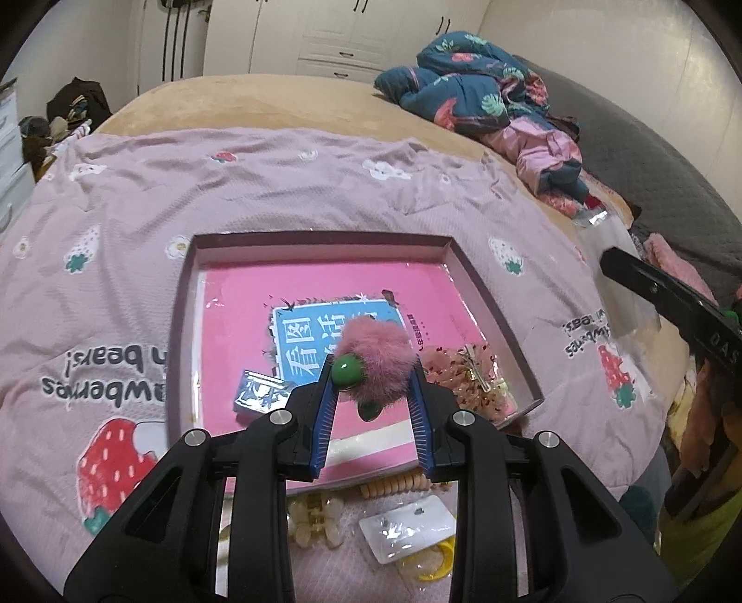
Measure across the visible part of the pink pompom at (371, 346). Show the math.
Actual size ≈ 3.7 cm
Opposite edges: (359, 316), (394, 401)
Apparent size = √((394 - 359)² + (401 - 316)²) = 92 px
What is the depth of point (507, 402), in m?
0.251
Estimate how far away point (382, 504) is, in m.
0.169
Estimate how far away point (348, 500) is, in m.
0.167
